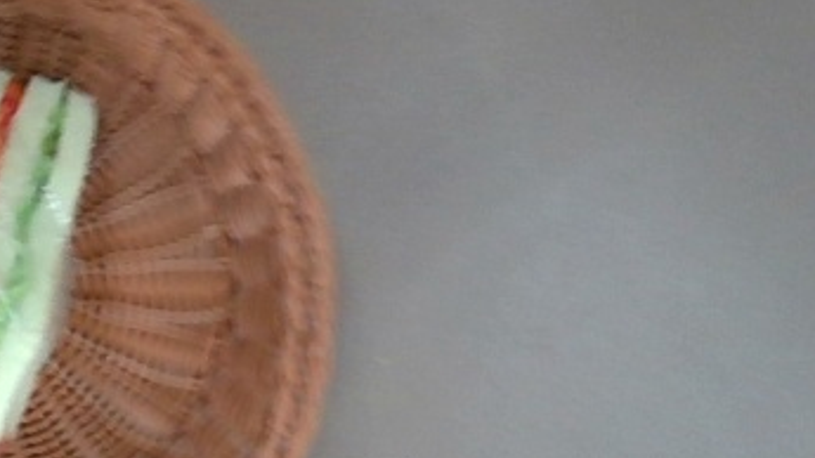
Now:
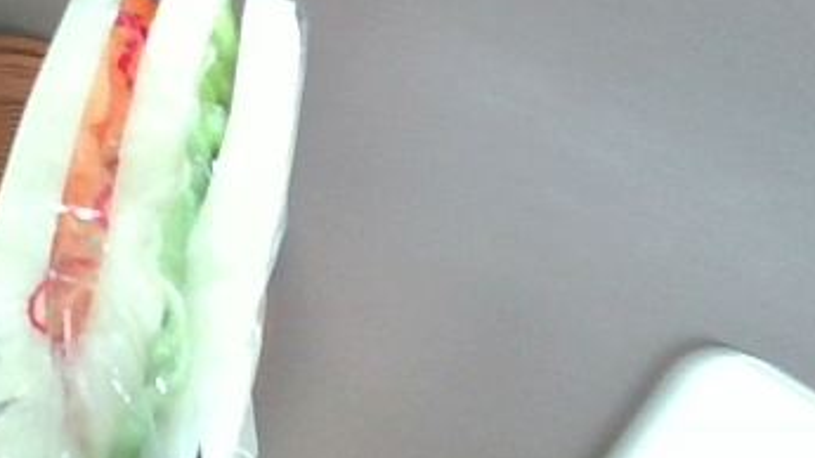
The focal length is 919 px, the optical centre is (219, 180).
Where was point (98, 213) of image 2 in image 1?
moved
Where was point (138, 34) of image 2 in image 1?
moved
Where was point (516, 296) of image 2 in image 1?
out of view
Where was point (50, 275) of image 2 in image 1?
moved
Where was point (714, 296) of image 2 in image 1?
out of view
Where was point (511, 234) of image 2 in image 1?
out of view
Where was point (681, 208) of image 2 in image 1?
out of view
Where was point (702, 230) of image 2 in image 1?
out of view
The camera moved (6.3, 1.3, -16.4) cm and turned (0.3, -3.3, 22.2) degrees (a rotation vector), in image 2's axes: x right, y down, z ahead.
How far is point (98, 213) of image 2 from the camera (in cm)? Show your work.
Match in image 1: it moved, so can't triangulate
Depth ~ 15.4 cm
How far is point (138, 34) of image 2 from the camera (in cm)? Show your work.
Match in image 1: it moved, so can't triangulate
Depth ~ 18.0 cm
